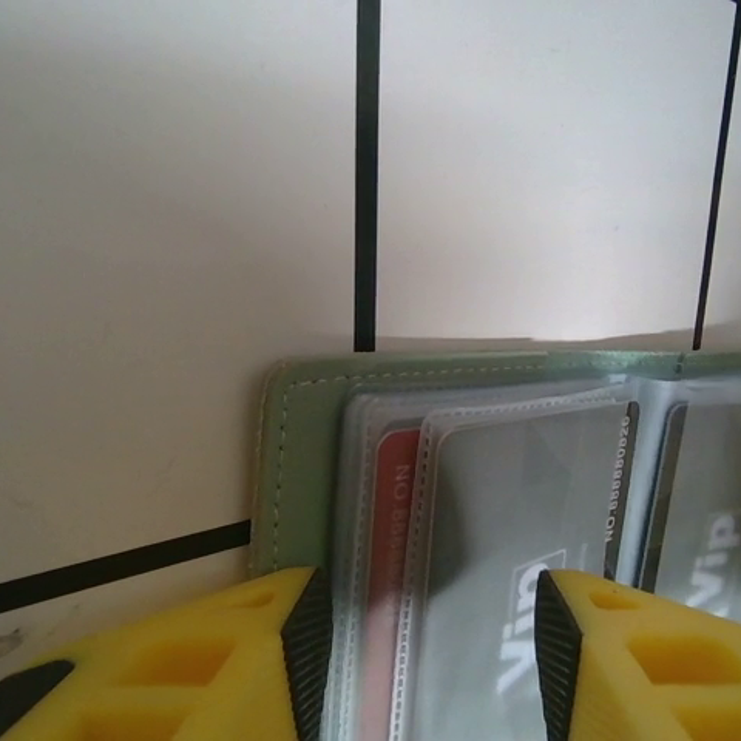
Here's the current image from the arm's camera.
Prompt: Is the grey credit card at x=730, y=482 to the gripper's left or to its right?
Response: Right

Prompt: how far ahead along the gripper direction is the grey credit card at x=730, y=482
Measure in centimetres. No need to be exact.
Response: 5 centimetres

